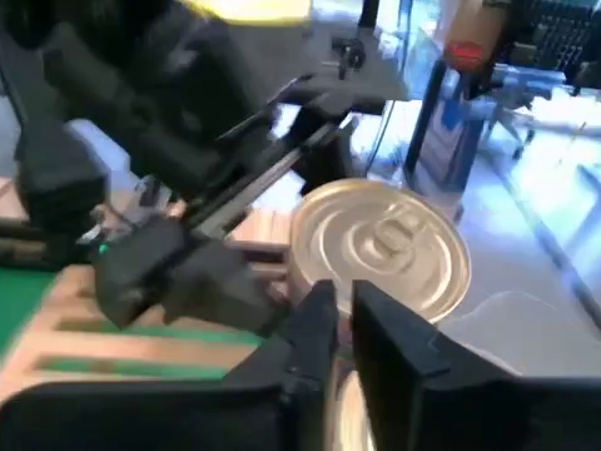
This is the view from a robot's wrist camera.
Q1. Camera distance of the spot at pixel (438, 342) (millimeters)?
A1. Approx. 69 mm

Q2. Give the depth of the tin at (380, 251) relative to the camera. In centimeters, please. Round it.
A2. Approx. 17 cm

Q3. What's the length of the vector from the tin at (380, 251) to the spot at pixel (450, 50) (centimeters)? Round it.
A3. Approx. 192 cm

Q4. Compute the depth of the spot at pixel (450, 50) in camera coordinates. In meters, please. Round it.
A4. Approx. 1.79 m

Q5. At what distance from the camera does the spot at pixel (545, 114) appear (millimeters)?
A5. Approx. 2872 mm

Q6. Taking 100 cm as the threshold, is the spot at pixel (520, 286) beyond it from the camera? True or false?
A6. True

